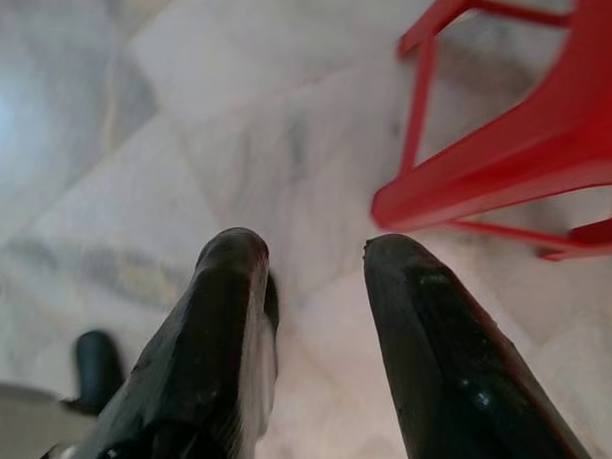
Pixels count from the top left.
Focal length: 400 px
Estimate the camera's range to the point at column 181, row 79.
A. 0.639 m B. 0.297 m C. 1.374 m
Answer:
A. 0.639 m
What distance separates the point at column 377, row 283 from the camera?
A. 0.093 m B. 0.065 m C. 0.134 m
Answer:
A. 0.093 m
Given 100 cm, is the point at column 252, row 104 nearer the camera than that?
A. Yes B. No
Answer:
A. Yes
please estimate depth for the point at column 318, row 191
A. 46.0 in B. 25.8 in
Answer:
B. 25.8 in
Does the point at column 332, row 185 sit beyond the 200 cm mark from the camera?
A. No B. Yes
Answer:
A. No
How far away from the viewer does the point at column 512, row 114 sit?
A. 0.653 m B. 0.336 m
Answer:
B. 0.336 m
